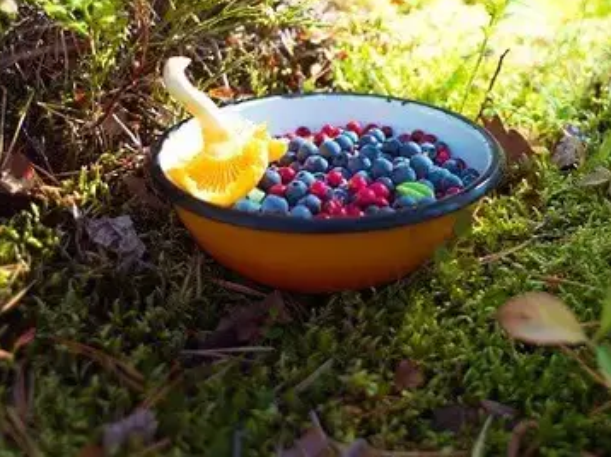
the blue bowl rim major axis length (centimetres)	16
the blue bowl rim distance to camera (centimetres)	69
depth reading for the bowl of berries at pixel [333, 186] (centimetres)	77
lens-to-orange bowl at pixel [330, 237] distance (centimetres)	69
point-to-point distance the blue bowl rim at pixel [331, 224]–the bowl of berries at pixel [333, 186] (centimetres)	9
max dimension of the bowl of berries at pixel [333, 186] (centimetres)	16
